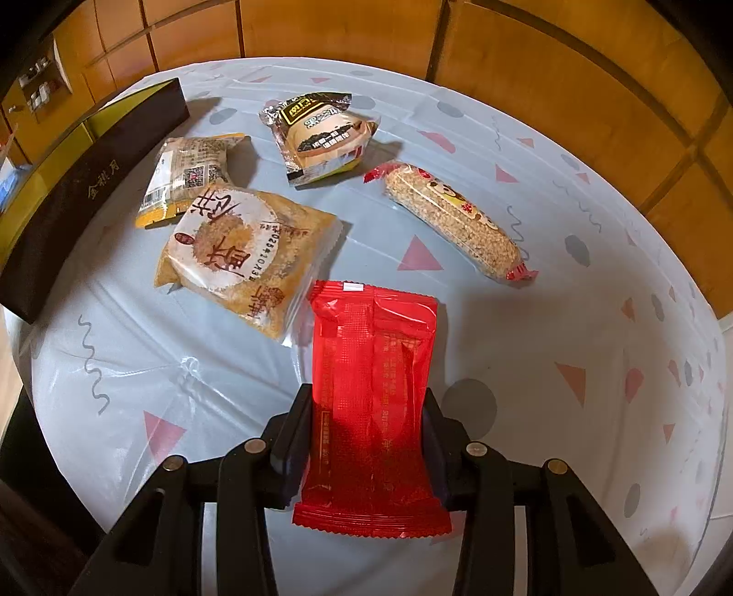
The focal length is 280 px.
Query: How far away from the viewer does the red packet at <371, 404> sit?
(1) 0.169 m
(2) 0.100 m
Result: (2) 0.100 m
Query: How much farther away does the spot at <464, 95> sit than the spot at <467, 441>?
(1) 0.180 m
(2) 0.111 m
Result: (1) 0.180 m
Query: I need to know: is the spot at <306, 371> nearer the camera than the spot at <385, 278> is?
(1) Yes
(2) No
Result: (1) Yes
